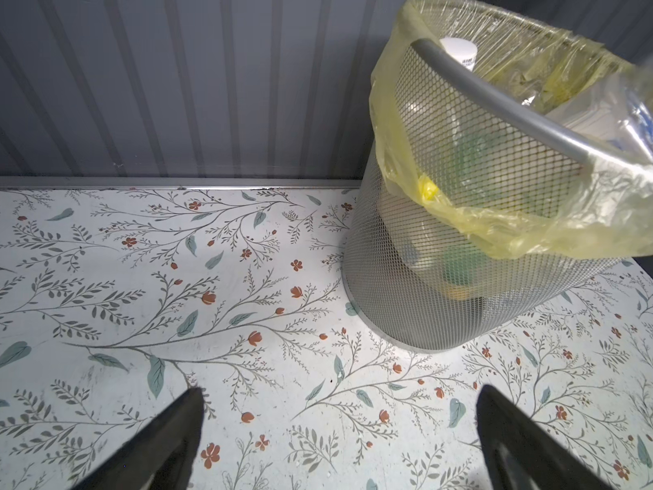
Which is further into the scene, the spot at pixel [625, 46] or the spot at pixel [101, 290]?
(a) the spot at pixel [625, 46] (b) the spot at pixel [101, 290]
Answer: a
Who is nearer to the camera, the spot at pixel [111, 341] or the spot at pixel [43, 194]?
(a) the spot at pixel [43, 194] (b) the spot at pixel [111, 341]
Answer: b
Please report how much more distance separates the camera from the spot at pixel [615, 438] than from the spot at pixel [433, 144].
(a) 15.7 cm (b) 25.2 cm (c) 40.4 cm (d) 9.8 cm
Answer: a
